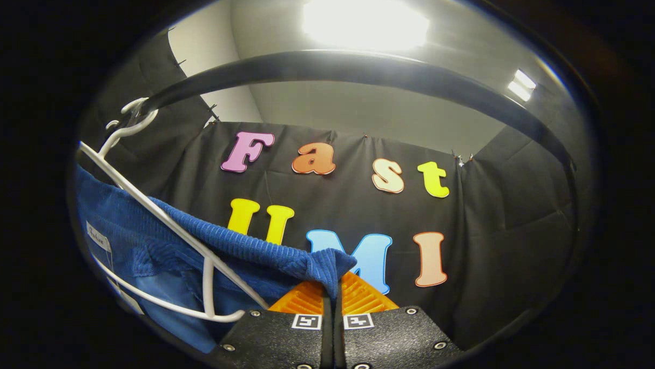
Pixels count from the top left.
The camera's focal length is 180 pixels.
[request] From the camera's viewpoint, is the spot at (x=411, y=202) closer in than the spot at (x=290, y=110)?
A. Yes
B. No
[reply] A
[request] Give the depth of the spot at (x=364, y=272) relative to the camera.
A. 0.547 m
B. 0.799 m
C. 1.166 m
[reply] A
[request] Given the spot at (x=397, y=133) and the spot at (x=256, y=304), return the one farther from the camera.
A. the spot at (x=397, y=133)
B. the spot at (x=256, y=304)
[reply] A
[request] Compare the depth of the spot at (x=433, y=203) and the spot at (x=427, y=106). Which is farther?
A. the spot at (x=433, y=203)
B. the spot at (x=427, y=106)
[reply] B
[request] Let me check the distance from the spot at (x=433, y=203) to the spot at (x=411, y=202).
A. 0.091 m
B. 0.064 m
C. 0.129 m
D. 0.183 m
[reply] C
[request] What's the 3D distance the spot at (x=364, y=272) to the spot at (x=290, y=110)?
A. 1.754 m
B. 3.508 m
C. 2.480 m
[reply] C
